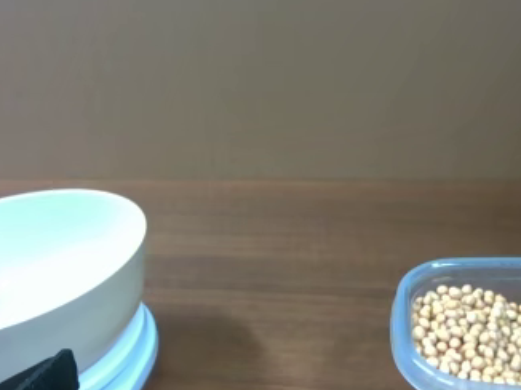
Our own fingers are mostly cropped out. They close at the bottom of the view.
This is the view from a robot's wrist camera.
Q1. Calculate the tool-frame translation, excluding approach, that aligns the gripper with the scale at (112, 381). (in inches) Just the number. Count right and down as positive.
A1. (-5.2, 6.4)

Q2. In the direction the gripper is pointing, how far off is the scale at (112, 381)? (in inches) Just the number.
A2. 6.5

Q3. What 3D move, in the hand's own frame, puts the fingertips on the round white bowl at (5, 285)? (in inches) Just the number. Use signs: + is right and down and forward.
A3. (-9.2, 5.5, 9.3)

